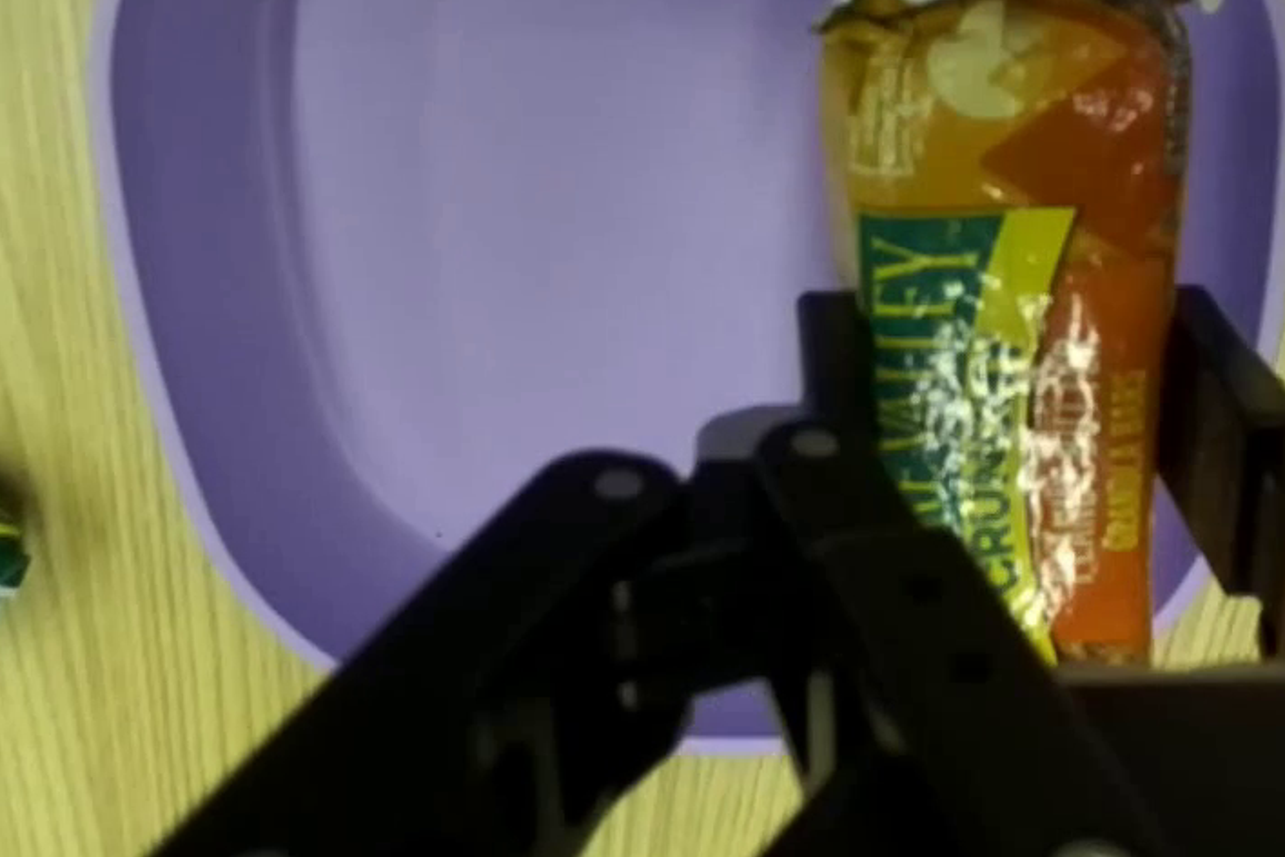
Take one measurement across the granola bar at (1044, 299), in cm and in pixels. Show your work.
Real span: about 3.8 cm
Opposite edges: (853, 280), (1169, 313)
Span in the image = sqrt((1169 - 853)^2 + (313 - 280)^2) = 318 px
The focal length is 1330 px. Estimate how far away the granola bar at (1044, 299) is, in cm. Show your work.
Depth = focal length * real span / span in the image = 1330 * 3.8 / 318 = 15.9 cm
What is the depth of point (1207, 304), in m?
0.160
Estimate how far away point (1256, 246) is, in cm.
21.1
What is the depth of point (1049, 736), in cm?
8.2
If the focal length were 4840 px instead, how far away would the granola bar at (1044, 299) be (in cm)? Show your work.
Depth = focal length * real span / span in the image = 4840 * 3.8 / 318 = 57.8 cm
